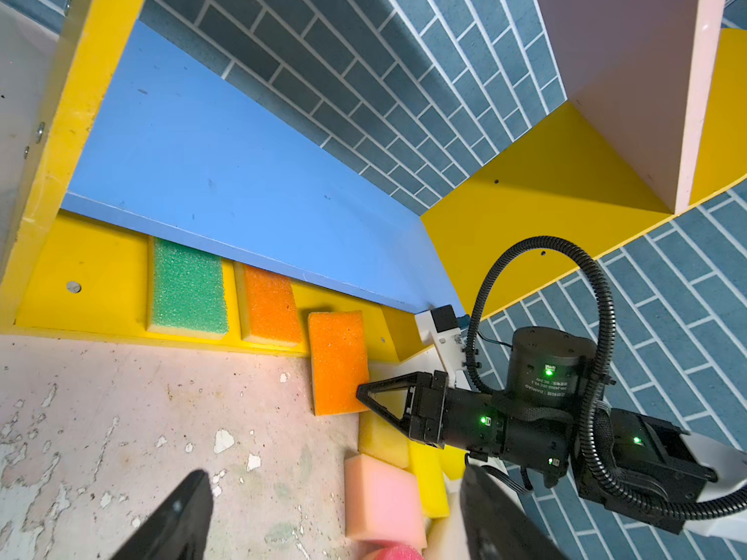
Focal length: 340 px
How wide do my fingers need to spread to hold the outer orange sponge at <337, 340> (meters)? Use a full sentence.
To fit around the outer orange sponge at <337, 340>, the fingers should spread 0.068 m.
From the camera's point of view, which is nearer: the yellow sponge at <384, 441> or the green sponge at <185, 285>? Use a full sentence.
Of the yellow sponge at <384, 441> and the green sponge at <185, 285>, nearest the camera position is the green sponge.
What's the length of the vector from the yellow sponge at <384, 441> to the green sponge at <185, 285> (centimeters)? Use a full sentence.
The real-world distance between the yellow sponge at <384, 441> and the green sponge at <185, 285> is approximately 29.1 cm.
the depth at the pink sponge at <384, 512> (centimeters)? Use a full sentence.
The pink sponge at <384, 512> lies at roughly 36.4 cm from the camera.
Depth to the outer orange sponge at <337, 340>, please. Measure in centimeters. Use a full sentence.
The outer orange sponge at <337, 340> lies at roughly 40.9 cm from the camera.
